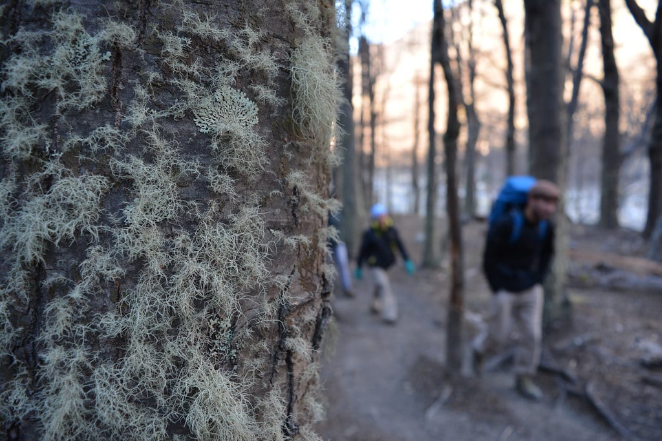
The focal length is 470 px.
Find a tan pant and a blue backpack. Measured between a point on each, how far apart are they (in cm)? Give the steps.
Tan pant: pixel (518, 322), depth ≈ 385.8 cm
Blue backpack: pixel (514, 205), depth ≈ 367.8 cm
Difference across the image ≈ 95.8 cm
Depth difference = 385.8 - 367.8 = 18.0 cm
Straight-line distance = √(difference across the image² + depth difference²) = √(95.8² + 18.0²) = 97.5 cm
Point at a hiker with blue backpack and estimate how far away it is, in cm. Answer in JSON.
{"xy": [518, 273], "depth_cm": 368.4}
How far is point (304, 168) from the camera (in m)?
1.283
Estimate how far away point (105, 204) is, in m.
1.152
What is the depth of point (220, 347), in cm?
120.8
